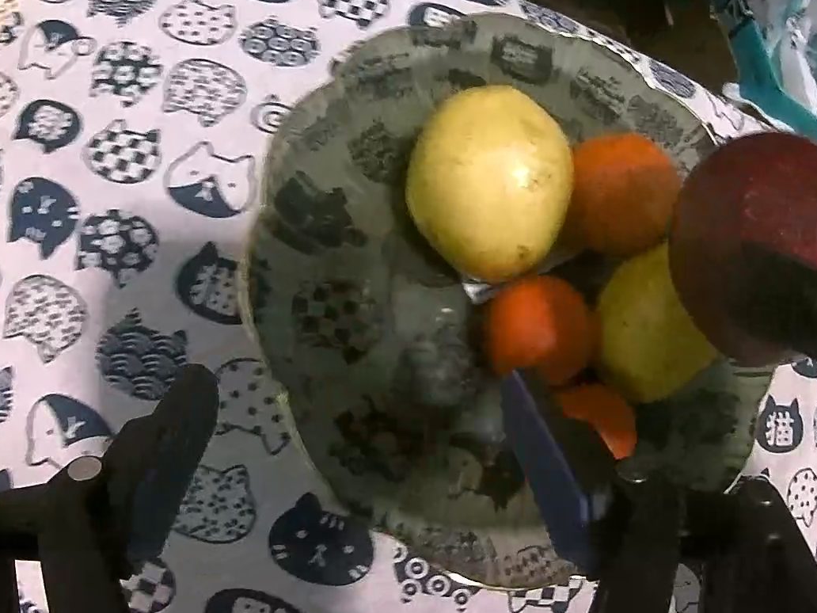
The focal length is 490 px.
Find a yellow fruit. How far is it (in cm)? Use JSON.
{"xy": [489, 164], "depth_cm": 17.1}
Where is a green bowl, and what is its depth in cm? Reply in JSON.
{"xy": [362, 321], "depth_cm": 20.6}
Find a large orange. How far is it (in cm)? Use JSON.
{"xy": [626, 189], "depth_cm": 18.1}
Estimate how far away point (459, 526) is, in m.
0.17
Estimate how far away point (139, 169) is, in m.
0.21
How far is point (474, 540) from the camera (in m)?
0.17
